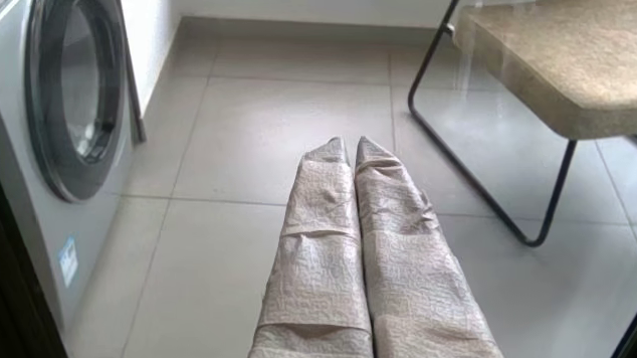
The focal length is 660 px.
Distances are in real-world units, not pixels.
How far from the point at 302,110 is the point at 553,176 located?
684 mm

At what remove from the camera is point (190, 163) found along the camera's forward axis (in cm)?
168.6

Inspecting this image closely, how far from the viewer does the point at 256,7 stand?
6.832 feet

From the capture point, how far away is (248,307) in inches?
54.27

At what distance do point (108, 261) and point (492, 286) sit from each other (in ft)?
2.805

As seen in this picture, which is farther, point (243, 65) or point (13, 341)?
point (243, 65)

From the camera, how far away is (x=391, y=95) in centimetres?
193.2

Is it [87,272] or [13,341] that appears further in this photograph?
[87,272]

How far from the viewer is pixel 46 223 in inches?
44.12

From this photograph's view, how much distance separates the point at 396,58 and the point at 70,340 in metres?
1.259

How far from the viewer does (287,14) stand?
6.878 feet

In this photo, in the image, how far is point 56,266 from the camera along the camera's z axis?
1.191 metres

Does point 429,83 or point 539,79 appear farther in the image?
point 429,83

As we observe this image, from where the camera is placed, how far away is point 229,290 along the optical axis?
1413 millimetres

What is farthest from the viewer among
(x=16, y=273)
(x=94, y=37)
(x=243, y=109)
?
(x=243, y=109)

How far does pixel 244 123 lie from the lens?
180.8 centimetres

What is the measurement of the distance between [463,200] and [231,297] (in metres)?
0.630

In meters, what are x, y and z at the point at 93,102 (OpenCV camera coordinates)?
(-0.440, -0.147, 1.294)

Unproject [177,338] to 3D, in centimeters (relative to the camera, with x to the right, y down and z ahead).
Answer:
(-28.4, 32.8, 132.2)

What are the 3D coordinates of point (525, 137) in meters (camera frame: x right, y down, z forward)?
(0.562, -0.106, 1.807)

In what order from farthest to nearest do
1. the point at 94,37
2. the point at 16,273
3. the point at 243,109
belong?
the point at 243,109 → the point at 94,37 → the point at 16,273

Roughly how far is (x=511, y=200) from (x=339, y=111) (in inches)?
20.95

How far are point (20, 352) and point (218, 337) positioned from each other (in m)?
0.438
